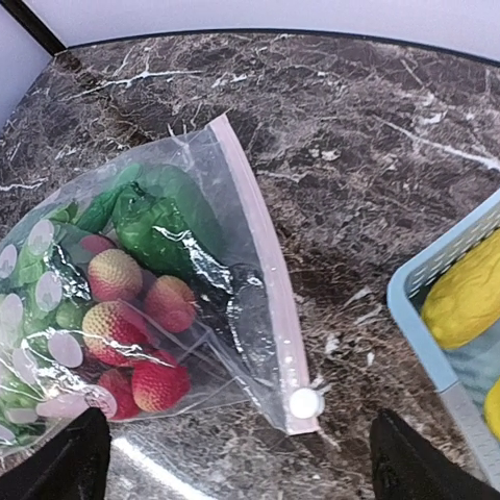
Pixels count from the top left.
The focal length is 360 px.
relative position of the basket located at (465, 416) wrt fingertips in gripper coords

Head 10.8 cm right, 4.3 cm down and 2.6 cm forward.

